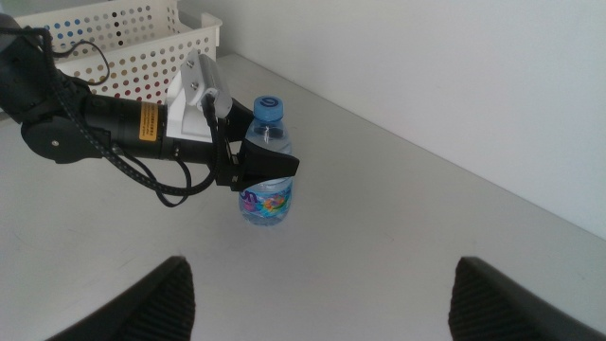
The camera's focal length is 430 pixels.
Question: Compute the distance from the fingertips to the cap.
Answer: 0.325 m

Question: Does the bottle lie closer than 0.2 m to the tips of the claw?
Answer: nope

